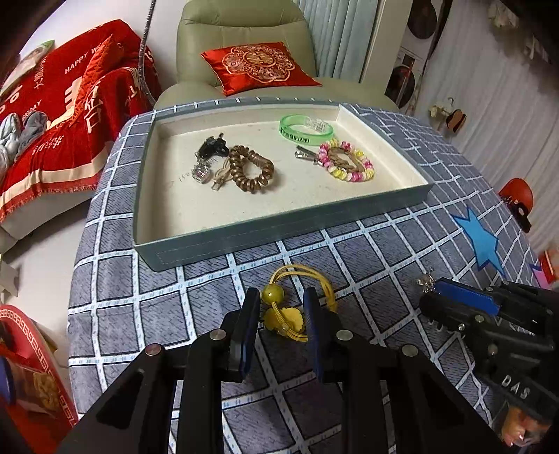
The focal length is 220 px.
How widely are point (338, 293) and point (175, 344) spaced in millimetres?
116

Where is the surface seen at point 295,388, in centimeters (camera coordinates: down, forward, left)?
(9.0, 10.6, -0.8)

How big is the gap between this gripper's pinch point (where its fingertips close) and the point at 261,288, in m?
0.018

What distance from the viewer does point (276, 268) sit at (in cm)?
15.3

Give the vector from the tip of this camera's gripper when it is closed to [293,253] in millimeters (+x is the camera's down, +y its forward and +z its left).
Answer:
(-24, 31, -9)

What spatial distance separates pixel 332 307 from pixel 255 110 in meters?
0.270

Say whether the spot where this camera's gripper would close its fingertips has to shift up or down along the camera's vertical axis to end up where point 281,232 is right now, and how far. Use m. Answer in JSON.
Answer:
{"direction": "up", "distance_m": 0.040}

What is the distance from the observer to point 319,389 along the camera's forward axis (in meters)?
0.107

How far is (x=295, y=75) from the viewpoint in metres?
0.711

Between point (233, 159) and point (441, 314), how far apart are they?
21.0 cm

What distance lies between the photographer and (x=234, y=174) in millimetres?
186

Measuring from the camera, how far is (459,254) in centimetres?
18.6

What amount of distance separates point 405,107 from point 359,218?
7.537 ft

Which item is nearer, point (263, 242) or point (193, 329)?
point (193, 329)

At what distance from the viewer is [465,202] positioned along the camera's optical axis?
0.256 m

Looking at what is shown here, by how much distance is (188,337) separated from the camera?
4.62 inches

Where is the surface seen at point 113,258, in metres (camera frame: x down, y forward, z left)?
(0.016, 0.136, 0.137)

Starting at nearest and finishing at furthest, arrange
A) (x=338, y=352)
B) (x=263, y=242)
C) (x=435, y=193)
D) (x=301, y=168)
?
(x=338, y=352) < (x=263, y=242) < (x=301, y=168) < (x=435, y=193)

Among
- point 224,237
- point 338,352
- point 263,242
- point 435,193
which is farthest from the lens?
point 435,193

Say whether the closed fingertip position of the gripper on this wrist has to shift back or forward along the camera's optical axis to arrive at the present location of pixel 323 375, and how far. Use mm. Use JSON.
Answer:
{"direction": "back", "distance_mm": 65}

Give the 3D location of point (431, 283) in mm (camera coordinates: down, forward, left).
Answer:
(35, 136, -116)

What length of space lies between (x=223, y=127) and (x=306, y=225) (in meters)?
0.200

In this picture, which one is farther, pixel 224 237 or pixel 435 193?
pixel 435 193

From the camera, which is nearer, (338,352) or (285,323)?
(338,352)

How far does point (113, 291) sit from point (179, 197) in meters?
0.100

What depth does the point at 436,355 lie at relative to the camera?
0.395ft

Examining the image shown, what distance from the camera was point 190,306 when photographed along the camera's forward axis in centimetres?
12.9
